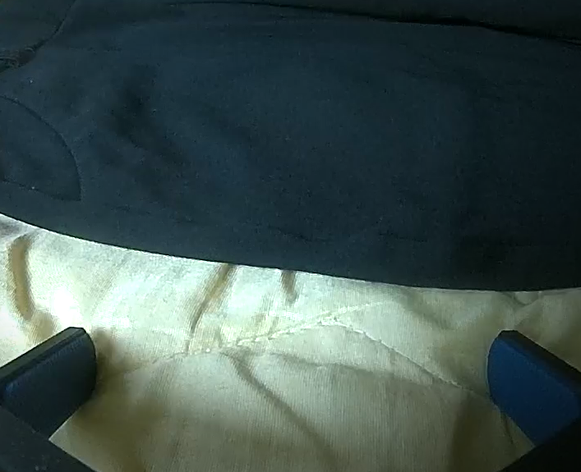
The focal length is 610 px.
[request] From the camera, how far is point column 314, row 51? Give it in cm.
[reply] 26.3 cm.
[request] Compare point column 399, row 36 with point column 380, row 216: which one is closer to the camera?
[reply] Point column 380, row 216.
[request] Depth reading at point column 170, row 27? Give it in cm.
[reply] 29.4 cm.
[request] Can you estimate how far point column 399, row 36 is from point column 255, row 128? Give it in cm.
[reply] 10.6 cm.
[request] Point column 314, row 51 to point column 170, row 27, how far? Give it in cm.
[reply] 8.2 cm.
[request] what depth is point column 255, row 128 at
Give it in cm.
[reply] 21.8 cm.
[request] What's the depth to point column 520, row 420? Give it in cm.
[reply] 12.0 cm.
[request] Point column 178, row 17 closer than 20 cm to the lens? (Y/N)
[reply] N.
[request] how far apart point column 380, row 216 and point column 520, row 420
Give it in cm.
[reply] 7.8 cm.
